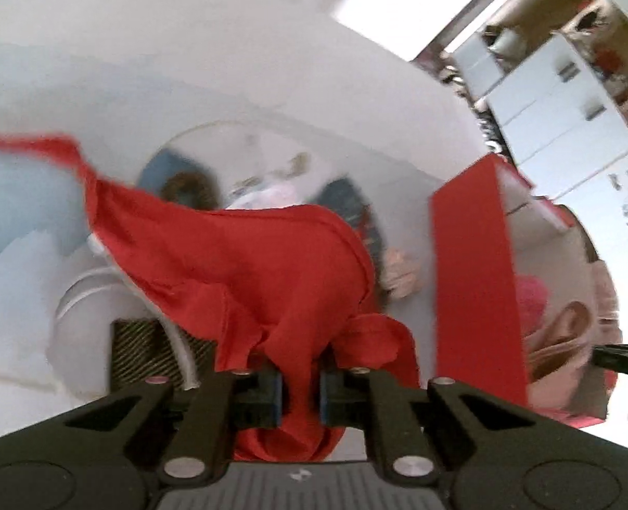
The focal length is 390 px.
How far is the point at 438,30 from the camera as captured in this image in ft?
3.920

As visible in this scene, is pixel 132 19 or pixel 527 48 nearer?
pixel 132 19

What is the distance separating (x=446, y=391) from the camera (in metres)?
0.085

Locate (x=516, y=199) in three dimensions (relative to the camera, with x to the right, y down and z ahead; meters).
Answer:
(0.254, -0.070, 0.438)

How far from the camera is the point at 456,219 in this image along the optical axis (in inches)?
15.73

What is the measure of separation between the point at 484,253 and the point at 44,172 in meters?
0.382

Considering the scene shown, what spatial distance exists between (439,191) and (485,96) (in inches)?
97.87

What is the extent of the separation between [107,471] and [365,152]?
414 millimetres

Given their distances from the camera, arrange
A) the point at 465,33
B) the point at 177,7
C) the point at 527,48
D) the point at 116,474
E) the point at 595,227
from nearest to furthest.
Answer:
the point at 116,474, the point at 177,7, the point at 595,227, the point at 527,48, the point at 465,33

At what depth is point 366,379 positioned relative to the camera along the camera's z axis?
97 mm

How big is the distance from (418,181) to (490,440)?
42.5 centimetres

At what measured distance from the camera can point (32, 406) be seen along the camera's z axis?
17.2 cm

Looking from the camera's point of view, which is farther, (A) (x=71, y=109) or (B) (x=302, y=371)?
(A) (x=71, y=109)

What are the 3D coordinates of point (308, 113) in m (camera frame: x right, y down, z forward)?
(-0.005, -0.153, 0.403)

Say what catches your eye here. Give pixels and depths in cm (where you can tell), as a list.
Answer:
- red box (475,288): 34.4 cm
- red cloth (246,277)

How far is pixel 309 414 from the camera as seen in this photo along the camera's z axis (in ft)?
0.365

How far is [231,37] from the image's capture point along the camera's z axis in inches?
15.57

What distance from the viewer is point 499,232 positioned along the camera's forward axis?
1.108ft
